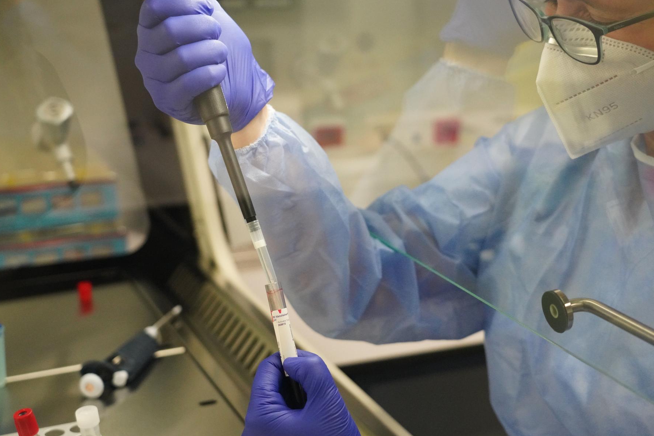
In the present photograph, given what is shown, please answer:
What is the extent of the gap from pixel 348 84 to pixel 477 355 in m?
0.90

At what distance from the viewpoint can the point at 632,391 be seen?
511mm

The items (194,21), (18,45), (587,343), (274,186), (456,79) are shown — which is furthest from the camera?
(18,45)

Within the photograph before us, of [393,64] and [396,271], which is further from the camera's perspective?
[393,64]

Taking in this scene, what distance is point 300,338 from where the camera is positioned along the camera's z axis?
1040 millimetres

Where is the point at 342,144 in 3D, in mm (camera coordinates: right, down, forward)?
(38, -187, 1419)

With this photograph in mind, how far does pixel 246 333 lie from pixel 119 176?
2.04 feet

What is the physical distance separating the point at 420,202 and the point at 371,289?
0.54 feet

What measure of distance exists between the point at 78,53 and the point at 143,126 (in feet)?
0.71

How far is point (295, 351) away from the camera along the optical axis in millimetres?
657

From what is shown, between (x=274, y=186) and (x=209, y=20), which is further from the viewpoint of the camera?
(x=274, y=186)

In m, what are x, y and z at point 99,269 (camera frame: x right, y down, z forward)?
(-0.57, 0.13, 1.41)

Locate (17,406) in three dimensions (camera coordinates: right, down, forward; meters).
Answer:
(-0.48, 0.29, 0.89)

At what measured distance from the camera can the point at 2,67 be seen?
1.27 m

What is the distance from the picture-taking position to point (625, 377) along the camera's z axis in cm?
50

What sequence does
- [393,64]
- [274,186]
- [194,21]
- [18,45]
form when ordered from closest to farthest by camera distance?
[194,21], [274,186], [18,45], [393,64]

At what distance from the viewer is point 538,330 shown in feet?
1.90

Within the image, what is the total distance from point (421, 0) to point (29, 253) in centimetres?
114

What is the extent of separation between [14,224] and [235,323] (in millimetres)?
655

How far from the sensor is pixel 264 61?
5.37 ft

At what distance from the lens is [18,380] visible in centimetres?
96

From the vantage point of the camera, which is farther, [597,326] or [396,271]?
[396,271]

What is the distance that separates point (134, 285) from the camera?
1.36 m
